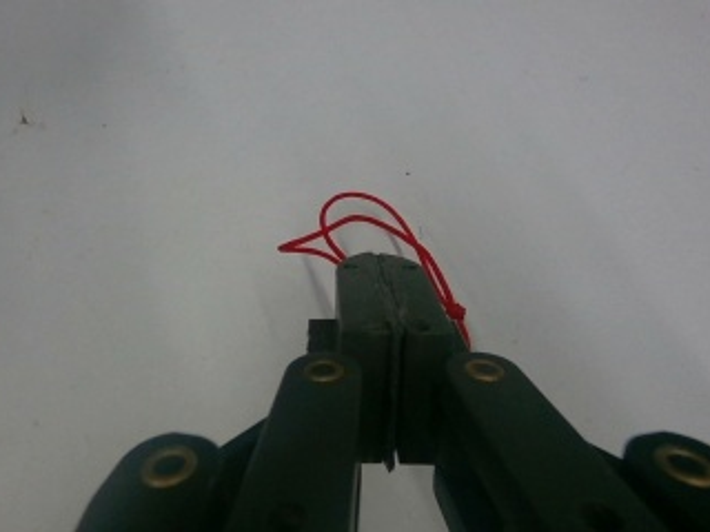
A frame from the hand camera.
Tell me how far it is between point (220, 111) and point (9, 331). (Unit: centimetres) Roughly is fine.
9 centimetres
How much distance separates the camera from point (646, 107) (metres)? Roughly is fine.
0.16 metres
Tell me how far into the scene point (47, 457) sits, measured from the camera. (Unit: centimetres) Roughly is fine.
11 centimetres
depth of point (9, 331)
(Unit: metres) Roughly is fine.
0.13 metres
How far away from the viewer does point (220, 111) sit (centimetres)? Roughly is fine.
16 centimetres
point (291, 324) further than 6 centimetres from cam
yes
